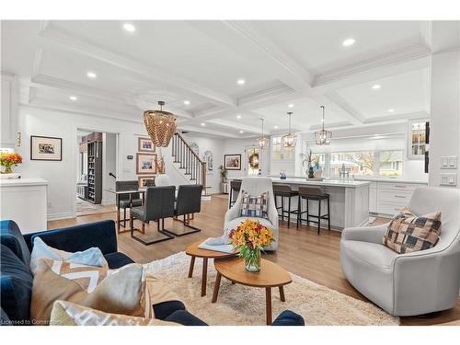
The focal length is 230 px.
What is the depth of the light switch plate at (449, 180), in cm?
240.3
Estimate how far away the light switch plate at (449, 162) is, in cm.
239.5
